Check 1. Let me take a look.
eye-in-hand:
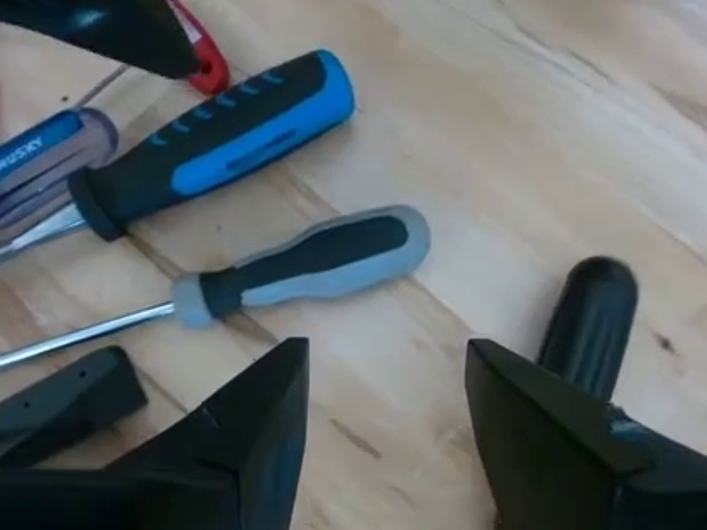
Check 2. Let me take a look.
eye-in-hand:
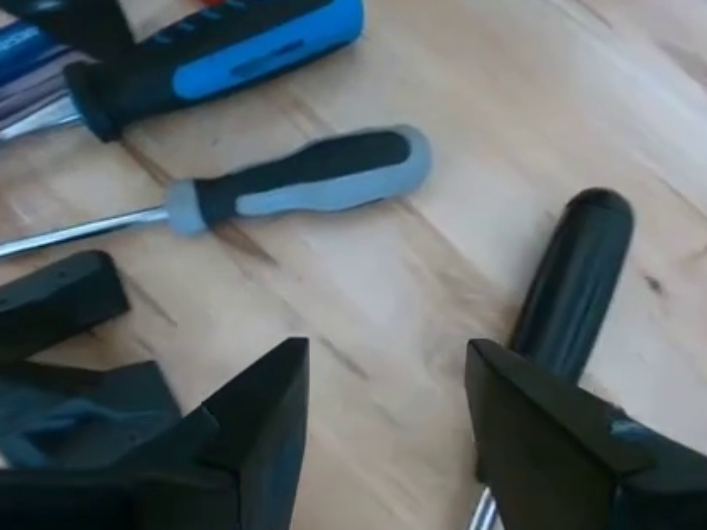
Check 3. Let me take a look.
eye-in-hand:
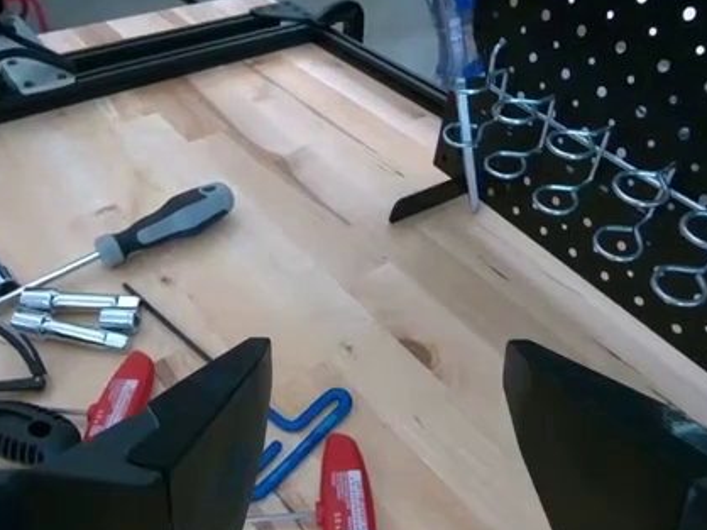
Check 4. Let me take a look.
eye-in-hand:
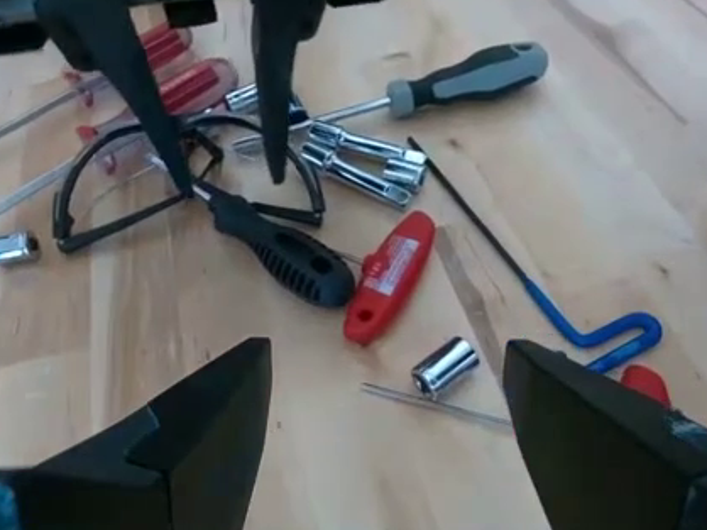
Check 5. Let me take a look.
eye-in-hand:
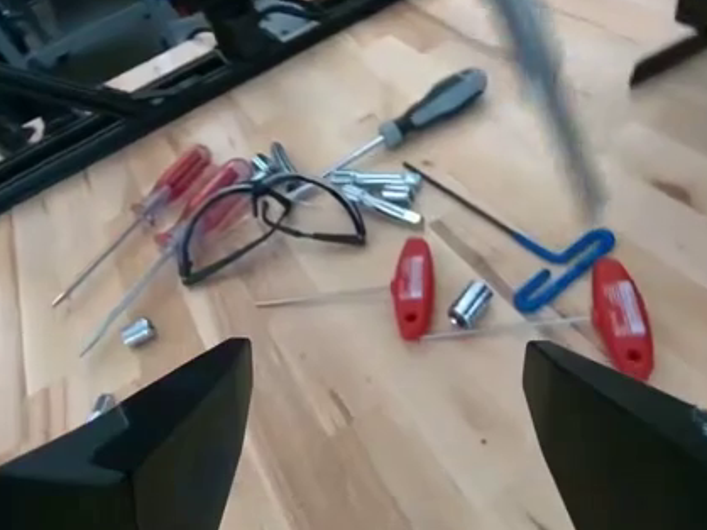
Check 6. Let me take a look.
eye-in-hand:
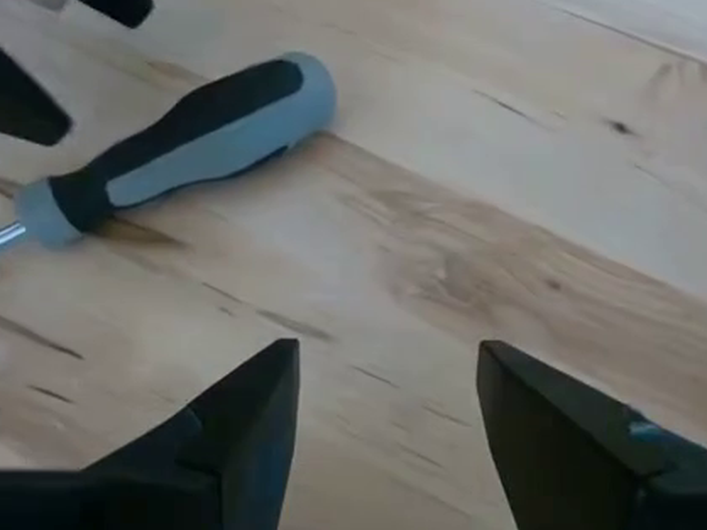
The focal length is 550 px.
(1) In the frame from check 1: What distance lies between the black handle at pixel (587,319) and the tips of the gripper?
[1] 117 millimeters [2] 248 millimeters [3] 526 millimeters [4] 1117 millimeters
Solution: [1] 117 millimeters
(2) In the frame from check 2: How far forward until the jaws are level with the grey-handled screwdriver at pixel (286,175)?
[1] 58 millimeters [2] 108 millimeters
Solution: [2] 108 millimeters
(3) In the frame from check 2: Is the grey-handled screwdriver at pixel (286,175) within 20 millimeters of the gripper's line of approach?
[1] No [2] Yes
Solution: [1] No
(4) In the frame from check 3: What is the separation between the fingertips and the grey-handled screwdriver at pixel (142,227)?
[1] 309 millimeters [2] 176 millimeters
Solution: [1] 309 millimeters
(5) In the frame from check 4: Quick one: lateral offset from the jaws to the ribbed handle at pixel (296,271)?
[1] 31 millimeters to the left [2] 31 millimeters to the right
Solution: [1] 31 millimeters to the left
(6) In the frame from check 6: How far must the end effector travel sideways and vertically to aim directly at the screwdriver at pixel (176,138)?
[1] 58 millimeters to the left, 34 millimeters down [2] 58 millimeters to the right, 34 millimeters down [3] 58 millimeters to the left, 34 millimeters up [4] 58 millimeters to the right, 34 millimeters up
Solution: [3] 58 millimeters to the left, 34 millimeters up
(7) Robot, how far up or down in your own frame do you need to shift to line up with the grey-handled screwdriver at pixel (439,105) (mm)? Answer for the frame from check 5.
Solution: 18 millimeters up.
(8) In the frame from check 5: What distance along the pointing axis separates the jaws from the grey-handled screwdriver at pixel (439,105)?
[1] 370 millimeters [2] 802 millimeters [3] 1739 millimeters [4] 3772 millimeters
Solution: [1] 370 millimeters
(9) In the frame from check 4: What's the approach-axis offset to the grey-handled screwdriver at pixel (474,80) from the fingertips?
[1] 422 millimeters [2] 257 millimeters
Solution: [2] 257 millimeters
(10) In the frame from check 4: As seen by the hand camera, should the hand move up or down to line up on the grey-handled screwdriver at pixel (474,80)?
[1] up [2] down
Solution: [1] up
